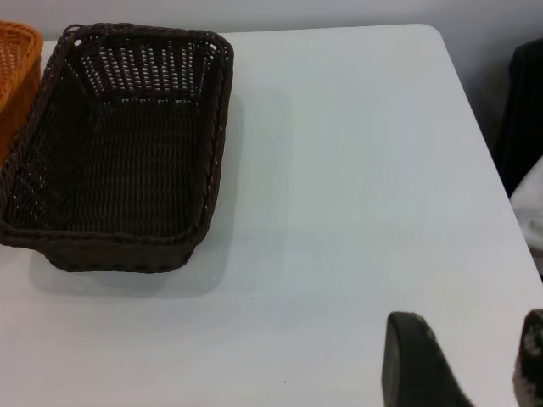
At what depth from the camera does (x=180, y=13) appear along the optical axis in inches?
29.62

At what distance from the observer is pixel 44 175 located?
1.786 ft

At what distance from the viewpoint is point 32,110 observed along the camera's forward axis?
547 millimetres

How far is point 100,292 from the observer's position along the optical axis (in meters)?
0.523

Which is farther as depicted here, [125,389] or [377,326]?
[125,389]

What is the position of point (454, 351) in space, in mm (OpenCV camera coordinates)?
(173, 133, 481)

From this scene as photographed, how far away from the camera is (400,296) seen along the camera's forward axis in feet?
1.686

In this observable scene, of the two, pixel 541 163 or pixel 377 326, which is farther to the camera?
pixel 541 163

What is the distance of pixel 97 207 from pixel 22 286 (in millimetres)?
111

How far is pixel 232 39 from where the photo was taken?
74.6 centimetres

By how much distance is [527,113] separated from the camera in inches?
31.74

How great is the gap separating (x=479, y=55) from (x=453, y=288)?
47.2 cm

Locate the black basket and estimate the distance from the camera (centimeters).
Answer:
[119,145], 63.1 centimeters

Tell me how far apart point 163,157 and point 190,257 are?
143mm

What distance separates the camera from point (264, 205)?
0.580m

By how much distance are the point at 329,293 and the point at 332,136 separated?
0.213 meters

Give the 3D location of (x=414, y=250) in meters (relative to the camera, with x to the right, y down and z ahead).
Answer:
(0.155, 0.045, 0.543)

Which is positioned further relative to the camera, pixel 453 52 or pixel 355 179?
pixel 453 52
